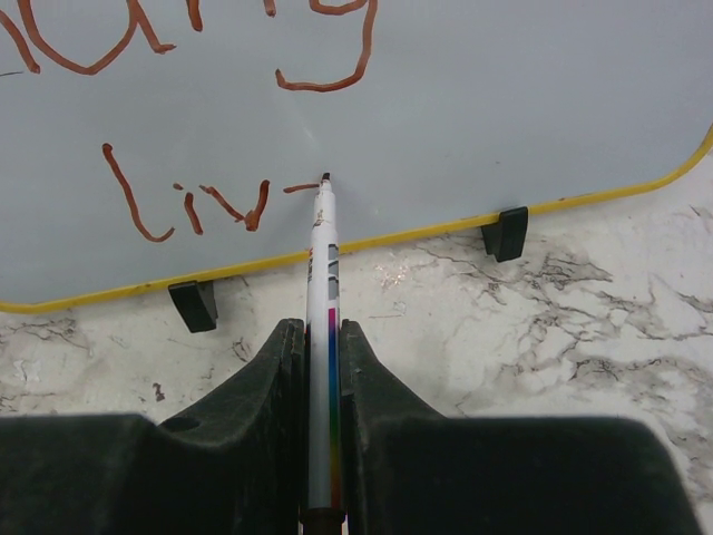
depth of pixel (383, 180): 0.206 metres
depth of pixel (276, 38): 0.156 metres
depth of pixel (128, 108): 0.161 metres
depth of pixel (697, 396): 0.266 metres
